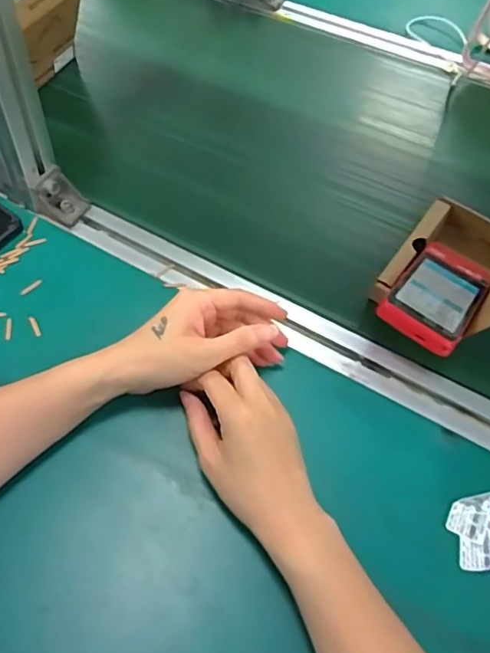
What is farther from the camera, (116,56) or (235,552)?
(116,56)

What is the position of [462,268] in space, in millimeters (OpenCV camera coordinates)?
(192, -56, 525)

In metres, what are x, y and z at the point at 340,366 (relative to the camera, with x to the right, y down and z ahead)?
(0.078, 0.029, 0.495)

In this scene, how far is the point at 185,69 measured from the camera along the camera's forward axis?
0.703m

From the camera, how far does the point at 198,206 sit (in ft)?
1.908

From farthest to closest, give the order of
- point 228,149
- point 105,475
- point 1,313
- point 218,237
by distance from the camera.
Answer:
point 228,149, point 218,237, point 1,313, point 105,475

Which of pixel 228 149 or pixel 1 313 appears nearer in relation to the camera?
pixel 1 313

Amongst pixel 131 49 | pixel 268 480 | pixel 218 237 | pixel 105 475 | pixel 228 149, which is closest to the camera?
pixel 268 480

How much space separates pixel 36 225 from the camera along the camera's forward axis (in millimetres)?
530

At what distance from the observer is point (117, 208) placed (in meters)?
0.563

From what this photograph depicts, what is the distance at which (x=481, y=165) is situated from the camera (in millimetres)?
637

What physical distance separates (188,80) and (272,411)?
0.481 m

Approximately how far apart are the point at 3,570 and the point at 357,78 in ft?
2.099

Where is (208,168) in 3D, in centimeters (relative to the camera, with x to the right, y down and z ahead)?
(-4.1, -18.0, 62.0)

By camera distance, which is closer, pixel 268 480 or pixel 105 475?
pixel 268 480

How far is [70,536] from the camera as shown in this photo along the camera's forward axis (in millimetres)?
415

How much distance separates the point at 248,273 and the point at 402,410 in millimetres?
174

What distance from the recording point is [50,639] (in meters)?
0.384

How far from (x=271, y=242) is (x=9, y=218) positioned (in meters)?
0.255

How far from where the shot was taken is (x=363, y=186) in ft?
2.021

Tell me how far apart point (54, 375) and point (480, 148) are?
52.8cm

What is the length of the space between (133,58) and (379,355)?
49.4 cm

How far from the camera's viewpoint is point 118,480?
433 mm
